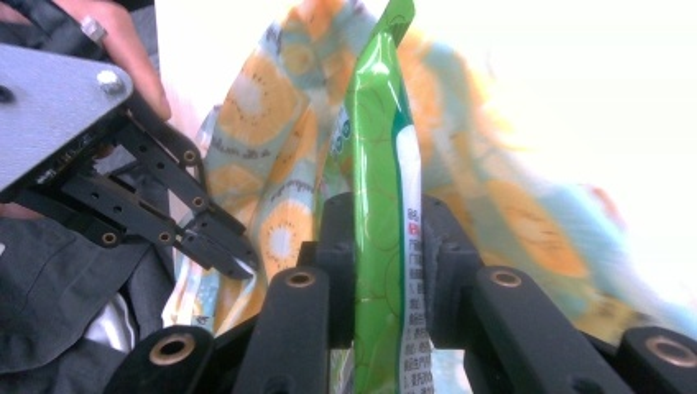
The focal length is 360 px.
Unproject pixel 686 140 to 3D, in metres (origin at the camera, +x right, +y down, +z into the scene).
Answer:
(0.182, -0.030, 0.191)

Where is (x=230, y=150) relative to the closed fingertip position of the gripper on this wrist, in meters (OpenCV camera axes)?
(-0.072, -0.032, 0.081)

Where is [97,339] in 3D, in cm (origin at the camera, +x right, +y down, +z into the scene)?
(-19.8, 11.3, 28.0)

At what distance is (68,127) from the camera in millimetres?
130

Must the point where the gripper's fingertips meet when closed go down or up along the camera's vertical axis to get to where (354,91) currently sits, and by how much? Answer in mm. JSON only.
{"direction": "up", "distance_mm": 33}

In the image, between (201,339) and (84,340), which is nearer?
(201,339)

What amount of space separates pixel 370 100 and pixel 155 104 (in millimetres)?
115

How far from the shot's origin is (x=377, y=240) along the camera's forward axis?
80 mm

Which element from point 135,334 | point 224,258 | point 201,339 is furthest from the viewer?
point 135,334

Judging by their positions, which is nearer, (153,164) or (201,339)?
(201,339)

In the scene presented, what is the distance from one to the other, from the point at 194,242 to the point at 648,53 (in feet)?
0.921

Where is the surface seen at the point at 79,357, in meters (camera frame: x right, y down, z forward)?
(-0.210, 0.126, 0.278)

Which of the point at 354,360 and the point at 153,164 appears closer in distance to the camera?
the point at 354,360

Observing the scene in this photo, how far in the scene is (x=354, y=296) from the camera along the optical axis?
0.078 metres

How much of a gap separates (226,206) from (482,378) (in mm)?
172

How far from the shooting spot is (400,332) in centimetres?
7.8

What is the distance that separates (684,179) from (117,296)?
15.17 inches

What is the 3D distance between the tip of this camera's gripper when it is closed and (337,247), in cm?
3.6

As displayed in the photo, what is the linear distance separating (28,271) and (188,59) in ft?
0.720

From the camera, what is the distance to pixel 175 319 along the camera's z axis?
22.1 cm

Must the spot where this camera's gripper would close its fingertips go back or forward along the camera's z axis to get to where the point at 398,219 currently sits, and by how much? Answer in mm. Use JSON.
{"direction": "back", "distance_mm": 30}

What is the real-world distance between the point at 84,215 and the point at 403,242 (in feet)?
0.486

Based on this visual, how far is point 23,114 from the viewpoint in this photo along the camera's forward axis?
12.2cm

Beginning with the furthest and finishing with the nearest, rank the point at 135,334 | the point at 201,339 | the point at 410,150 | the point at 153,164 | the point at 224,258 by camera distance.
the point at 135,334 → the point at 224,258 → the point at 153,164 → the point at 410,150 → the point at 201,339

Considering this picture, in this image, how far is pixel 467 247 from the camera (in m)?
0.077

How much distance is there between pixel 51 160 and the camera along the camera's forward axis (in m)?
0.133

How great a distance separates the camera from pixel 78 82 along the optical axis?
0.421ft
